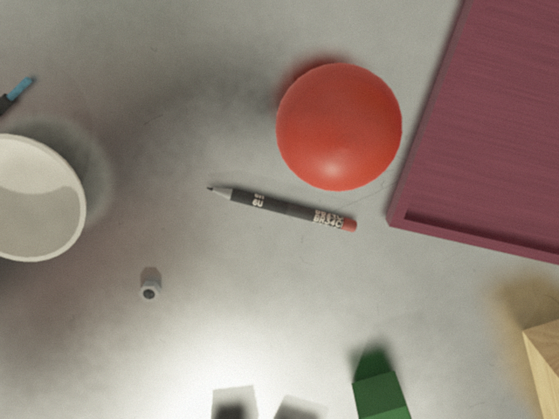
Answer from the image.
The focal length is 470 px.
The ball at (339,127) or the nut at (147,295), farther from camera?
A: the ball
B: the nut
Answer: B
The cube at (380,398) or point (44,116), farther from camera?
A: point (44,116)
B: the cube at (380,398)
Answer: B
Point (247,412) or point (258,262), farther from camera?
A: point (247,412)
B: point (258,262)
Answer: A
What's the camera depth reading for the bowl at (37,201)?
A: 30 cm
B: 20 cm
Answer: A
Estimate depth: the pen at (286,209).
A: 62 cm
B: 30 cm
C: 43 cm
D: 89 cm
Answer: B
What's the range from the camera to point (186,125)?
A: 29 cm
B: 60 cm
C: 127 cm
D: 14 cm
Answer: A
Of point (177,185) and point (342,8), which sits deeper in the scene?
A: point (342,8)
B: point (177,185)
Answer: B
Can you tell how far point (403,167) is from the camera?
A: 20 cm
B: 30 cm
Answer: B
